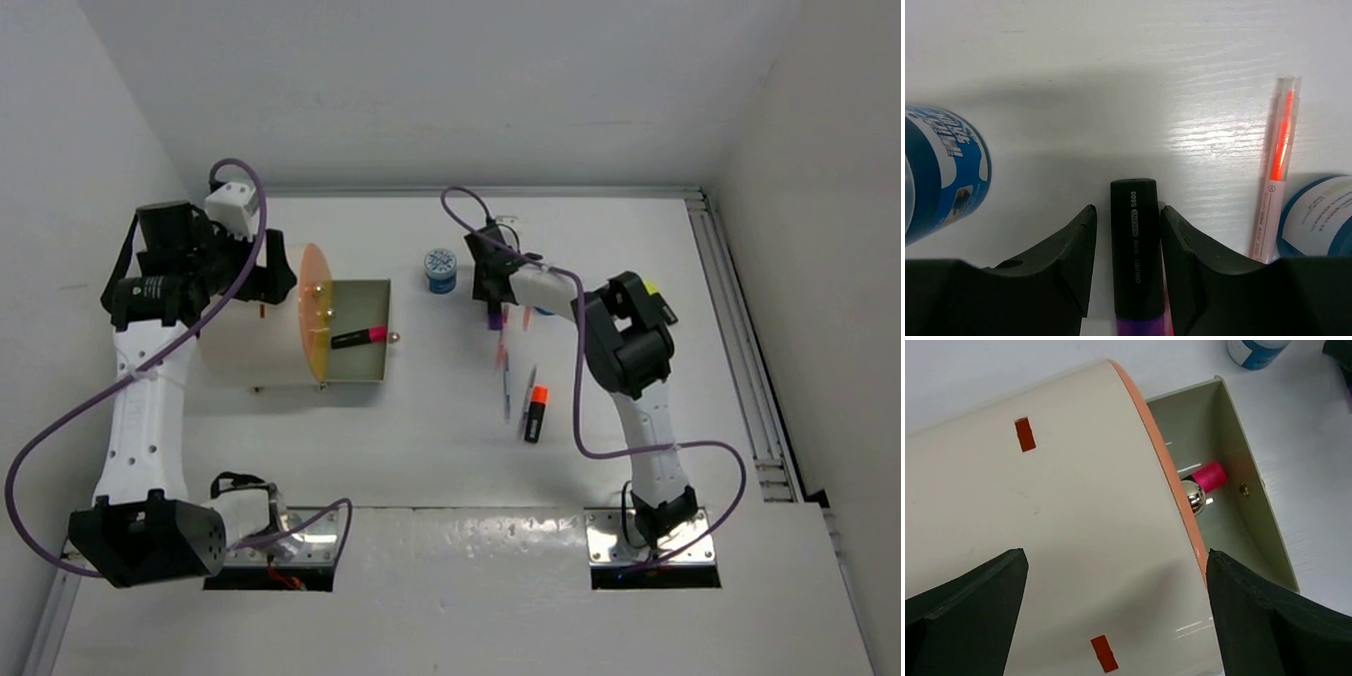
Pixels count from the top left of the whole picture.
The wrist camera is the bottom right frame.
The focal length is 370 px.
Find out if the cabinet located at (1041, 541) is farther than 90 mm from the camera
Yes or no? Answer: Yes
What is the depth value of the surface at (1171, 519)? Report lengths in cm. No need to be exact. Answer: 17 cm
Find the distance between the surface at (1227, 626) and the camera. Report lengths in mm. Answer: 120 mm
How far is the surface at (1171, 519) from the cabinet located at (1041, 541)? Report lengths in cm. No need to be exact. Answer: 6 cm
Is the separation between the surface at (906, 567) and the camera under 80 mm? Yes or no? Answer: No
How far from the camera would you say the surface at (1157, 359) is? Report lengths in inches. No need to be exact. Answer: 18 in
